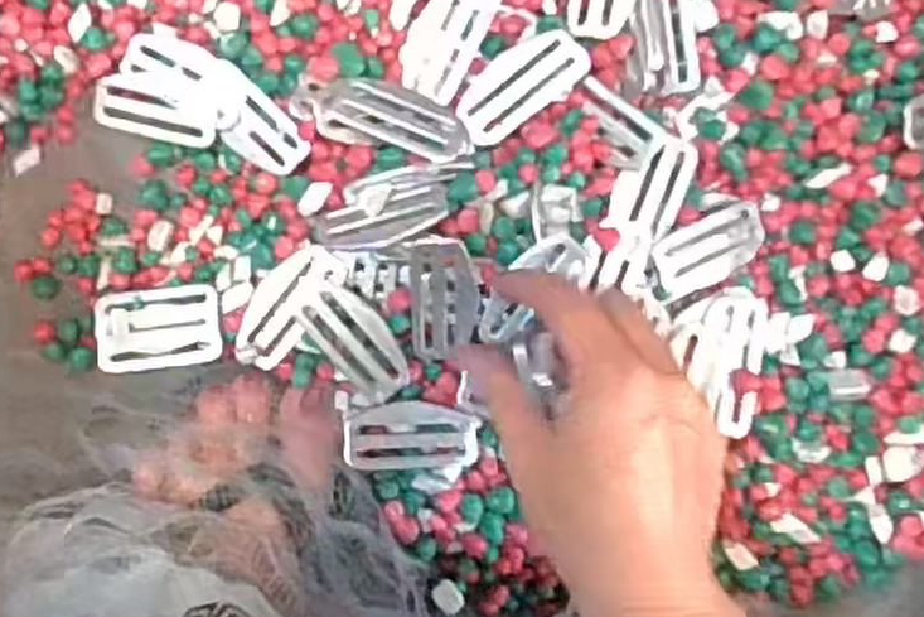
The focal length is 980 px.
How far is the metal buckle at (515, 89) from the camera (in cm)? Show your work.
Opposite edges: (463, 125), (582, 44)
Actual size ~ 6.3 cm
Size in the image = sqrt((582 - 463)**2 + (125 - 44)**2) = 144 px
Distance from the camera = focal length * actual size / size in the image = 980 * 6.3 / 144 = 42.9 cm
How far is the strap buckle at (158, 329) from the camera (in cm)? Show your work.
Opposite edges: (94, 337), (221, 322)
Actual size ~ 5.9 cm
Size in the image = sqrt((221 - 94)**2 + (337 - 322)**2) = 128 px
Distance from the camera = focal length * actual size / size in the image = 980 * 5.9 / 128 = 45.2 cm
